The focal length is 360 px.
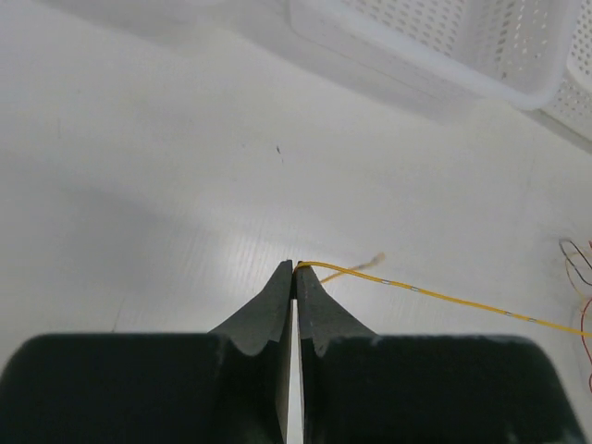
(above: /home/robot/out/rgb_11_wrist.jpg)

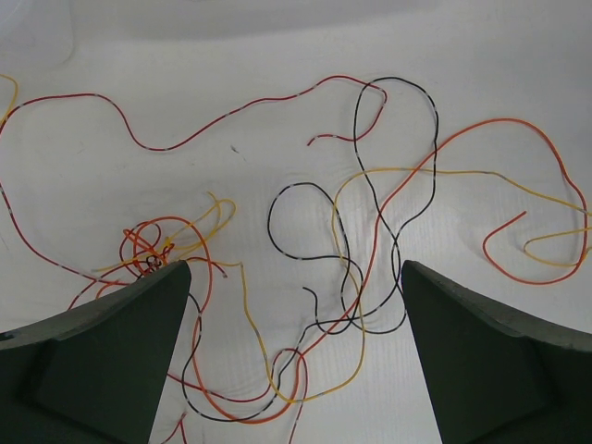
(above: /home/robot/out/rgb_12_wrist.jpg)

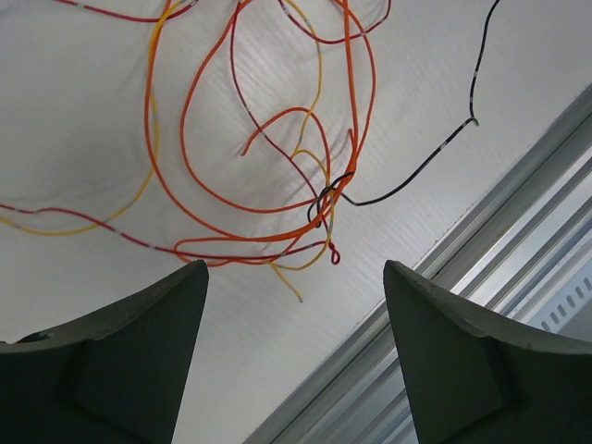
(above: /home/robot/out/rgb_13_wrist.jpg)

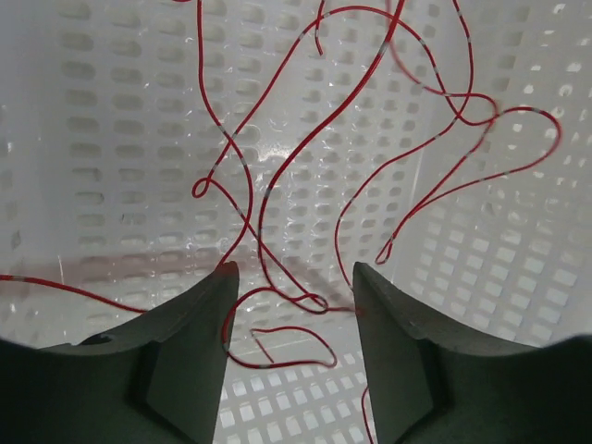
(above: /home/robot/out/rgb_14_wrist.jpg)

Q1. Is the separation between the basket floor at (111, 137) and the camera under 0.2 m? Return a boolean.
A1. True

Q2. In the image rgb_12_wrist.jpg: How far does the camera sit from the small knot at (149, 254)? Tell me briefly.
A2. 0.275 m.

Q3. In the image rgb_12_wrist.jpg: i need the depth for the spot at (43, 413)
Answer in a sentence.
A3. It's 0.067 m away.

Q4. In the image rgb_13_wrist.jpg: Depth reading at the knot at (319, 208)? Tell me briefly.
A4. Roughly 0.219 m from the viewpoint.

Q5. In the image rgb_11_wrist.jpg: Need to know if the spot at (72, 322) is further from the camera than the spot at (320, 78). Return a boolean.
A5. False

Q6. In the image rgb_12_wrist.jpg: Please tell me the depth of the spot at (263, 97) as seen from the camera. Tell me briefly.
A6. Estimated at 0.276 m.

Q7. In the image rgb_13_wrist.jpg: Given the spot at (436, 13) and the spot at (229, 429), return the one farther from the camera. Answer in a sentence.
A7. The spot at (229, 429) is further away.

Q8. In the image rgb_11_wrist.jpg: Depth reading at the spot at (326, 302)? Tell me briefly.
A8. Estimated at 0.097 m.

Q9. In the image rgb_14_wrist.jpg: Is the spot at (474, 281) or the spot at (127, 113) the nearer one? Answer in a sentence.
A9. The spot at (127, 113) is closest.

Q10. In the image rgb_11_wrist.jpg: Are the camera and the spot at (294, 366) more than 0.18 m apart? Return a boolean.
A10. False

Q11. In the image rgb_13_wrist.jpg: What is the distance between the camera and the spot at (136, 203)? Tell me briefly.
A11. 0.193 m or so.

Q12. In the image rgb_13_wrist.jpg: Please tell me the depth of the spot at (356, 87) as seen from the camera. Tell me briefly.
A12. 0.200 m or so.

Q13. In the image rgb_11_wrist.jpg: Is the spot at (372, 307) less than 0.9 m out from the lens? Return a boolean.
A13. True

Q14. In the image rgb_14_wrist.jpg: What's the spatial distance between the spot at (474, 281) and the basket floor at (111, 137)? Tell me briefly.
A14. Looks like 0.200 m.

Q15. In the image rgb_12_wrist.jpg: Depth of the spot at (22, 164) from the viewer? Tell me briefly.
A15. Roughly 0.275 m.

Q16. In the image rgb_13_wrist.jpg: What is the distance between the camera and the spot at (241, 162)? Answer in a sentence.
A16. Its depth is about 0.199 m.

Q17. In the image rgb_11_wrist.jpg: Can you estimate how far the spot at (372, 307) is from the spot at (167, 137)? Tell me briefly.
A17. Roughly 0.258 m.

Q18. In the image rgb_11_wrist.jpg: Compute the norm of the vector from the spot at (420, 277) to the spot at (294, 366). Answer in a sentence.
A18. It's about 0.328 m.

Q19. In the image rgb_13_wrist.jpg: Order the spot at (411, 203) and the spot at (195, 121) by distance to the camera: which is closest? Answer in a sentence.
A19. The spot at (195, 121) sits closer.

